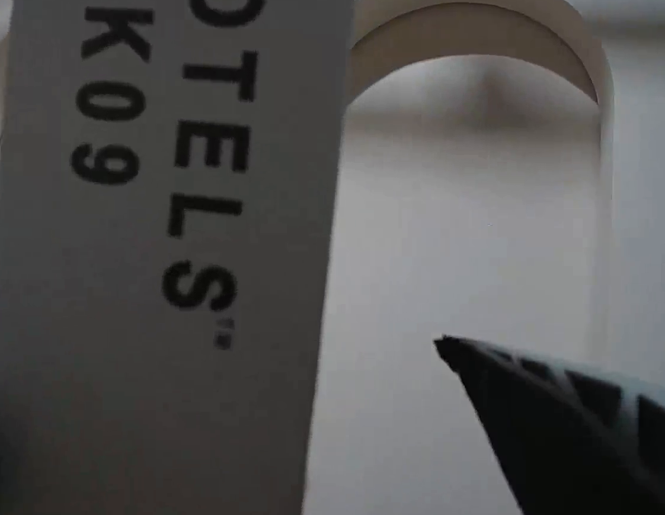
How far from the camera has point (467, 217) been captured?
156.2 cm

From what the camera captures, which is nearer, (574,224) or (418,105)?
(574,224)

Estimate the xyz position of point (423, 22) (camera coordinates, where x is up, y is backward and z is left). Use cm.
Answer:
(69.9, -169.6, -28.9)

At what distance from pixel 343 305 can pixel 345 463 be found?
404 millimetres

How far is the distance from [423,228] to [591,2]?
0.717 meters

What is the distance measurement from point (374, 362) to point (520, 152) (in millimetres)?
678

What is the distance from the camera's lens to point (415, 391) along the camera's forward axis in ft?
4.983

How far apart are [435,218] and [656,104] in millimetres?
597

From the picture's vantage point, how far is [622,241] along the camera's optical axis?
1278 mm

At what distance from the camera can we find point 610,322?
125.8cm

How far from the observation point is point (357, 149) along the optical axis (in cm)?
168.1

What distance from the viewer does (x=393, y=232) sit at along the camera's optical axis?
1607 millimetres

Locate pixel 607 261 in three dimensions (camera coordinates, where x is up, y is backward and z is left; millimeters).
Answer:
(-17, -1312, -614)

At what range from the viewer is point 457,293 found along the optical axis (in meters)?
1.531

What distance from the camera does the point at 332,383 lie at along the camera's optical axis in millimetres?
1579

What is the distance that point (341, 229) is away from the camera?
1650mm

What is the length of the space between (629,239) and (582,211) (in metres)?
0.220

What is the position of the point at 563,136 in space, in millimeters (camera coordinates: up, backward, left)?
(310, -1528, -618)

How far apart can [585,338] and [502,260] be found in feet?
0.882
